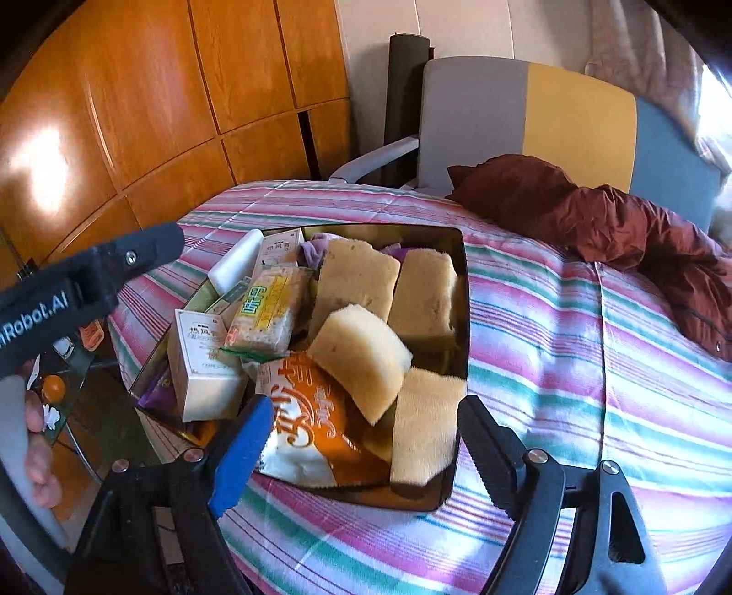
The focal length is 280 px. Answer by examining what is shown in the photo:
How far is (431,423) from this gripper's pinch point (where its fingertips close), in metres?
0.04

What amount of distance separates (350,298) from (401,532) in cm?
16.7

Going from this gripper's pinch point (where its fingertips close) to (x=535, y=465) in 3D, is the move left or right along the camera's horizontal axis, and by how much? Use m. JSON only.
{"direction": "right", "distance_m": 0.050}

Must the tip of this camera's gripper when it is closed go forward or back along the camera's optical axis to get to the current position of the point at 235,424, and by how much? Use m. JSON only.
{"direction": "back", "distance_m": 0.040}

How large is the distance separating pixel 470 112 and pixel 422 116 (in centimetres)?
17.9

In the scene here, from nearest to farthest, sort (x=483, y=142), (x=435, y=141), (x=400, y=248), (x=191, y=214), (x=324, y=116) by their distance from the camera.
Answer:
(x=400, y=248) → (x=191, y=214) → (x=483, y=142) → (x=435, y=141) → (x=324, y=116)

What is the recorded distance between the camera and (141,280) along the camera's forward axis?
1.424ft

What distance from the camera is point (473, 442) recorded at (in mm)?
94

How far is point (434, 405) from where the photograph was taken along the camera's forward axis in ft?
0.47

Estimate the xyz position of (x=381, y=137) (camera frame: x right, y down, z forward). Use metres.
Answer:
(0.085, -0.904, 1.175)

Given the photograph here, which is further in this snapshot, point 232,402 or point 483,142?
point 483,142

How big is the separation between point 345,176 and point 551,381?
661 millimetres

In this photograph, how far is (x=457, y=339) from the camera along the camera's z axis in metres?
0.19

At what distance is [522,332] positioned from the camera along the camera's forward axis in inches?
9.48

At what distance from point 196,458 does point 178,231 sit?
99 mm

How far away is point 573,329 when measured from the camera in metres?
0.23

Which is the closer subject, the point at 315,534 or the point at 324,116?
the point at 315,534

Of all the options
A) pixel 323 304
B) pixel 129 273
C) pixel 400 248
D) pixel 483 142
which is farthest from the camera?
pixel 483 142

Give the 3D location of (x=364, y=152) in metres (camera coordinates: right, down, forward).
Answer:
(0.000, -0.888, 1.298)

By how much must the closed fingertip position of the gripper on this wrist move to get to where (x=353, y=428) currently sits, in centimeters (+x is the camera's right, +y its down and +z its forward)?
(-0.7, 2.6, 2.8)

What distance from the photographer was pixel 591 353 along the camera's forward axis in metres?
0.21

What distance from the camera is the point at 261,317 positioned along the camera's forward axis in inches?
8.36

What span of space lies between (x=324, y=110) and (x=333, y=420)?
1.33 meters

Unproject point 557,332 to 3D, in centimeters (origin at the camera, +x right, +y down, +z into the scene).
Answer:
(19.9, 1.2, 24.2)

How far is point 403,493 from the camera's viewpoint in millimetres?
127

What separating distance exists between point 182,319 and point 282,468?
159 millimetres
